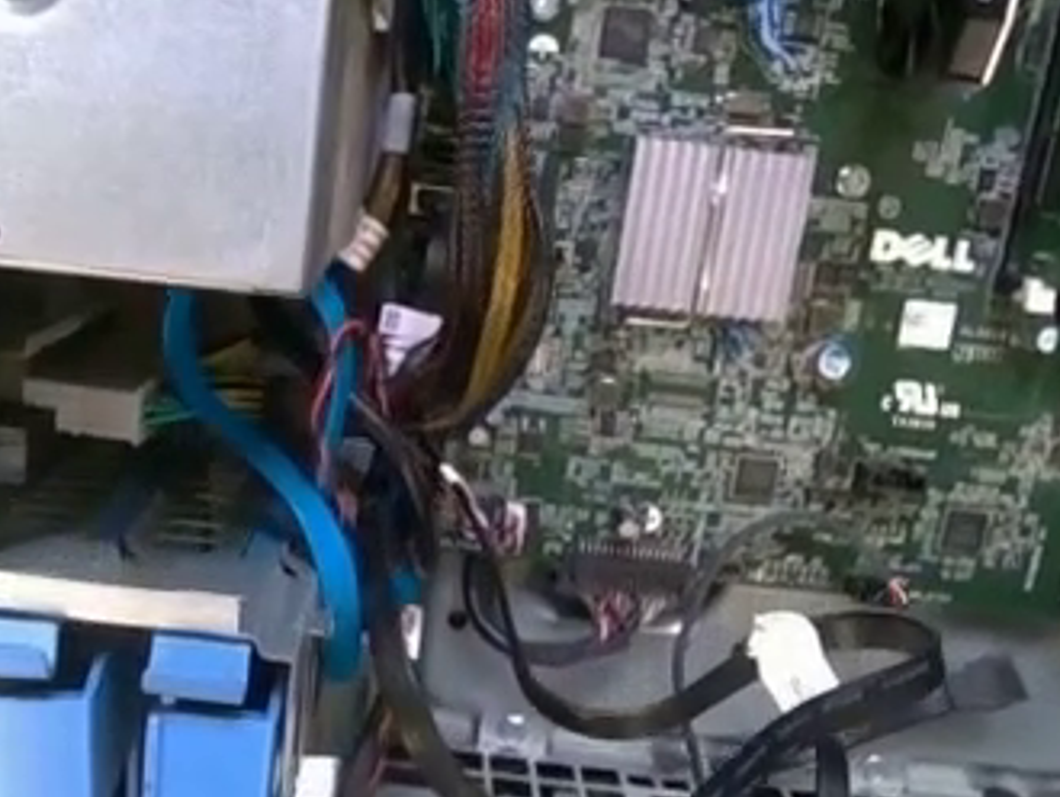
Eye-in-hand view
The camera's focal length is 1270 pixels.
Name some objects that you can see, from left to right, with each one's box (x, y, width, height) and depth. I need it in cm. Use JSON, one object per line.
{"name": "blue cable", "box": [161, 280, 202, 398], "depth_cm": 24.7}
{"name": "black cable", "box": [459, 550, 180, 118], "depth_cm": 34.6}
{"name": "black cable", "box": [463, 505, 485, 257], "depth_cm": 20.5}
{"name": "white plastic part", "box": [748, 611, 90, 102], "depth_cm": 24.1}

